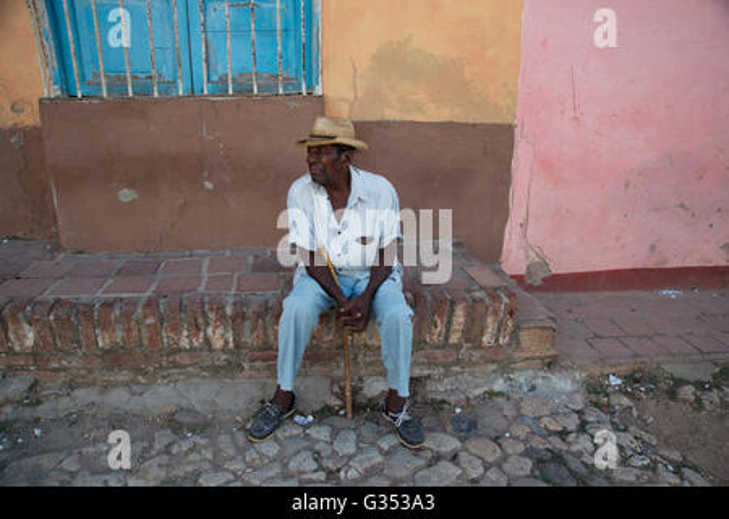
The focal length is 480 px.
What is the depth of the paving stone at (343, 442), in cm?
230.7
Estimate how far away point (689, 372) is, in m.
2.93
